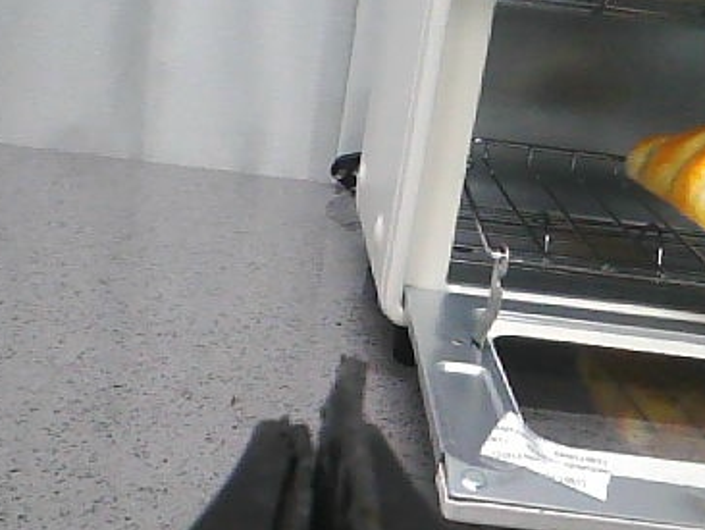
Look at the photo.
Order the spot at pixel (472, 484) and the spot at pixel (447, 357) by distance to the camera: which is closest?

spot at pixel (472, 484)

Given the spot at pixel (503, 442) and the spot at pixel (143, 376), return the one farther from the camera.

spot at pixel (143, 376)

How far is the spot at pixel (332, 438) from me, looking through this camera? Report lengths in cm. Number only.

11.6

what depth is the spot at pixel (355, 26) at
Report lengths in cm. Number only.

75.3

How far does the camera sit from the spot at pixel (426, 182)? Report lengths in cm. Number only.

39.3

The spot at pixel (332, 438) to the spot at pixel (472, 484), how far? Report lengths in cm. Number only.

16.5

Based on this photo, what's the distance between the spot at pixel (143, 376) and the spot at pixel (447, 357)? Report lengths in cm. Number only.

12.9

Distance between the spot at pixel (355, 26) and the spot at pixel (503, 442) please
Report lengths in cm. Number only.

52.4

